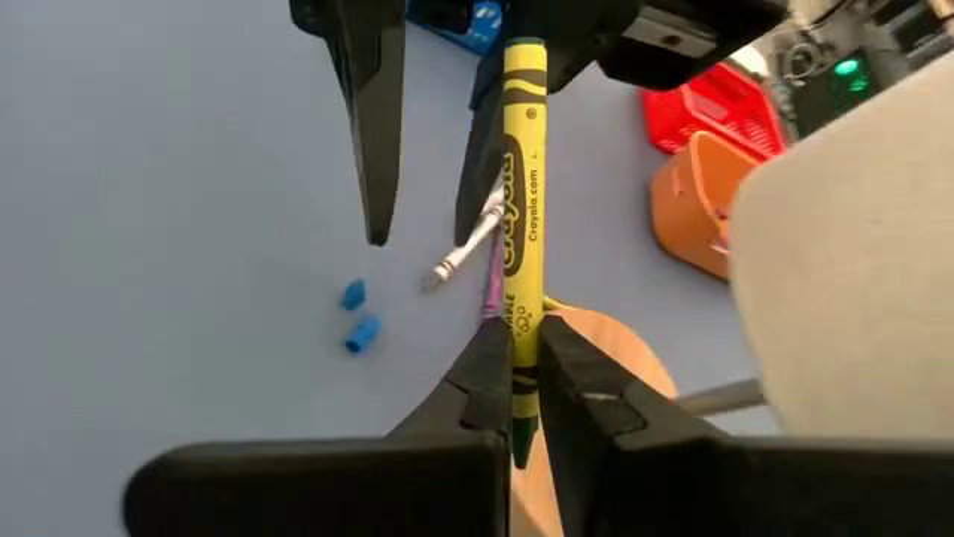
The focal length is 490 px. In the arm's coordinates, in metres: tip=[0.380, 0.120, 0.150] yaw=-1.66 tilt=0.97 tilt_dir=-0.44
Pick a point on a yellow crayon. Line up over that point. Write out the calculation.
Yellow crayon: pixel (525, 54)
Where the gripper would land: (349, 453)
Gap right in the image ≈ -0.019 m, ignoring height (the point only appears right of the landing spot because of the viewpoint)
Gap up in the image ≈ 0.045 m
Image right, in the arm's axes = (cos(yaw), sin(yaw)) = (cos(-1.66), sin(-1.66)) = (-0.089, -0.996)
Image up, in the arm's axes = (-sin(yaw), cos(yaw)) = (0.996, -0.089)
Move = gap right × image right + gap up × image up = -0.019 × (-0.089, -0.996) + 0.045 × (0.996, -0.089) = (0.047, 0.015) m
Goal = tip + move = (0.380, 0.120) + (0.047, 0.015) = (0.427, 0.135) m
Length of the move = √(0.047² + 0.015²) = 0.049 m
Lined up already (within 0.02 m)? 0.049 ≥ 0.02, so no
